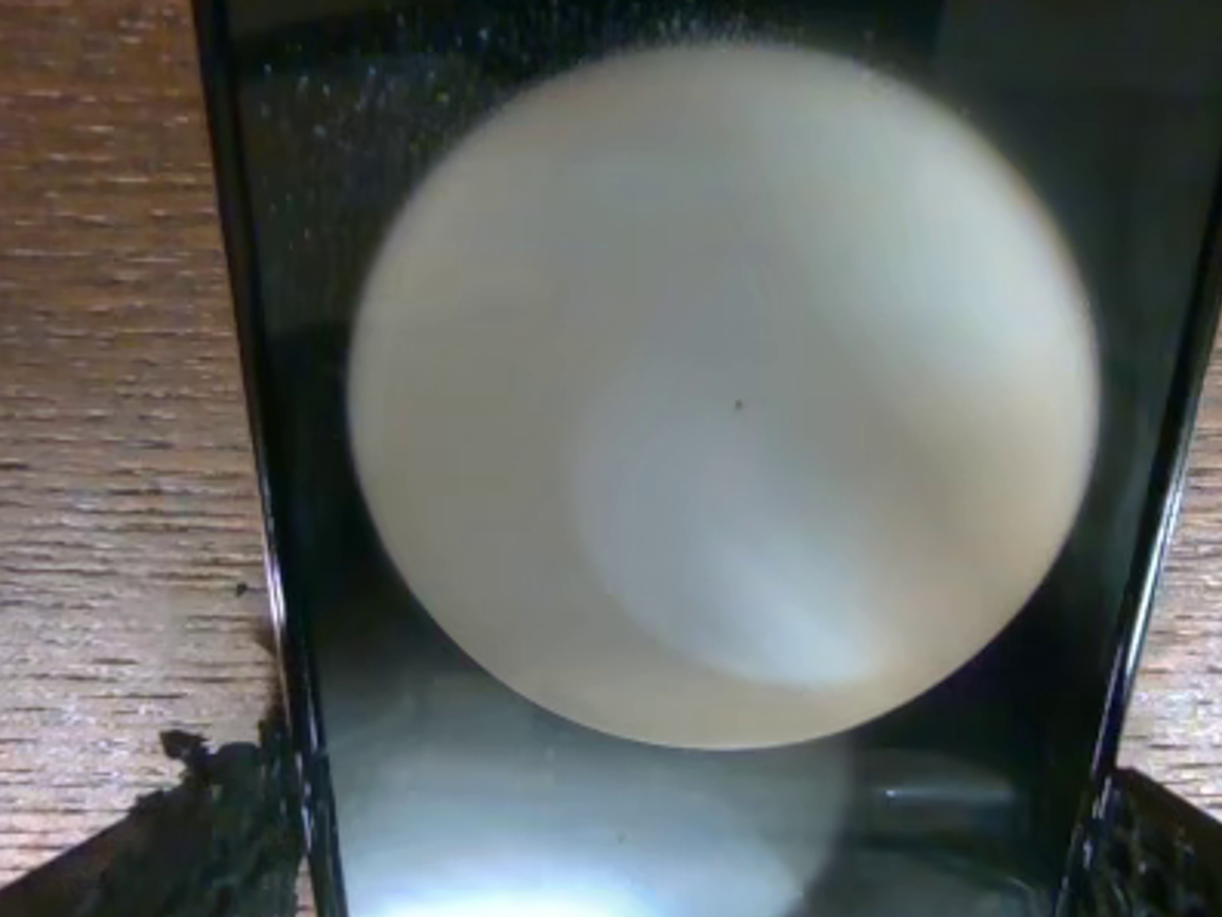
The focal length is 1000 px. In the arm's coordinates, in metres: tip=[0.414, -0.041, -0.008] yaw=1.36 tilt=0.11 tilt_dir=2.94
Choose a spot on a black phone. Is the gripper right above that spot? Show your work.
Black phone: pixel (558, 860)
Spot straight below the gripper: (697, 811)
Gap right in the picture ≈ -0.014 m
Gap up in the picture ≈ -0.006 m
Picture right, in the arm's axes = (cos(yaw), sin(yaw)) = (cos(1.36), sin(1.36)) = (0.209, 0.978)
Picture up, in the arm's axes = (-sin(yaw), cos(yaw)) = (-0.978, 0.209)
Move = gap right · picture right + gap up · picture up = -0.014 · (0.209, 0.978) + (-0.006) · (-0.978, 0.209) = (0.003, -0.015) m
New position = tip + move = (0.414, -0.041) + (0.003, -0.015) = (0.417, -0.056) m
Distance to move = √(0.003² + (-0.015)²) = 0.015 m
Lined up (within 0.02 m)? 0.015 < 0.02, so yes
